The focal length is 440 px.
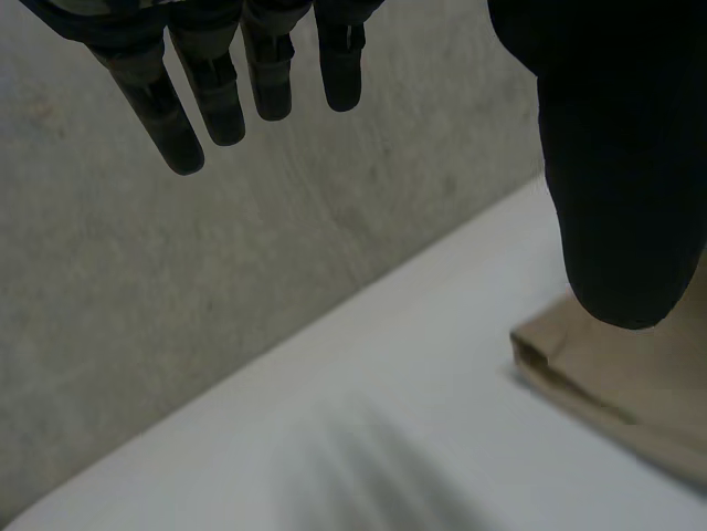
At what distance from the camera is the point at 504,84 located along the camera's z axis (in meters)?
0.74

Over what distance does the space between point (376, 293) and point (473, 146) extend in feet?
1.02

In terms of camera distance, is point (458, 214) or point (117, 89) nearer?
point (117, 89)

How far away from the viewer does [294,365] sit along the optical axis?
1.815 feet

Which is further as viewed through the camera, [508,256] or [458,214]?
[458,214]

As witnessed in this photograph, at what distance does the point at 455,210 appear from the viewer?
28.78 inches

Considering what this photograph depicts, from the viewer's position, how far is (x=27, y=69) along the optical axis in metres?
0.50

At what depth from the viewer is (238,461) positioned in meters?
0.42

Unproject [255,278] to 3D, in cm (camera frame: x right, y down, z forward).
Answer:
(-14.2, 1.3, 62.2)

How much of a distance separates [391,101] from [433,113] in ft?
0.25

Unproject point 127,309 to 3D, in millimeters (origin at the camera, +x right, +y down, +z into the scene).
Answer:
(-298, 53, 566)

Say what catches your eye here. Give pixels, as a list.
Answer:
- shorts [620,381]

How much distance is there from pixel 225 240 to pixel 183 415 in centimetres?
24.0

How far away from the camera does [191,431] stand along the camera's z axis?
0.52m

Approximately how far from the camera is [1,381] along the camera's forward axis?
525mm

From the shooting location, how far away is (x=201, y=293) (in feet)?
1.96

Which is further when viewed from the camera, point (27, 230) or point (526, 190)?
point (526, 190)

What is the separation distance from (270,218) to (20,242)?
0.994 ft
